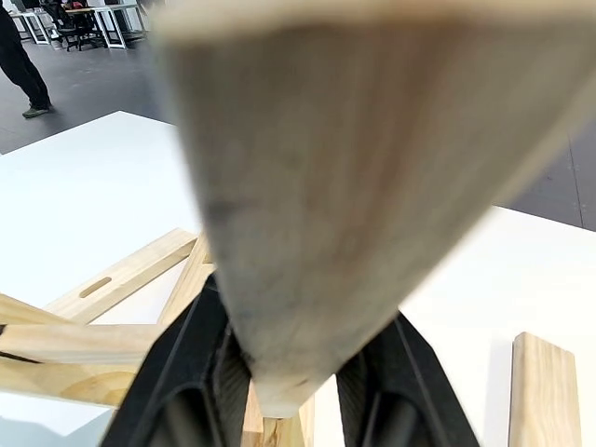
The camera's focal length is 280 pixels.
The z-distance from the camera to the surface at (433, 135) is 3.8 centimetres.
Comparing how far the surface at (74, 231) and the surface at (529, 389) are from the camera, the nearer is the surface at (529, 389).
The estimated depth of the surface at (36, 245) from the camera is 33.4 centimetres.
In camera coordinates, the surface at (516, 22) has a depth of 3.1 centimetres.
In the comparison between the surface at (505, 378) and the surface at (318, 126), the closer to the camera is the surface at (318, 126).
Going straight from the surface at (36, 245) to the surface at (74, 231) covers 4.1 centimetres.
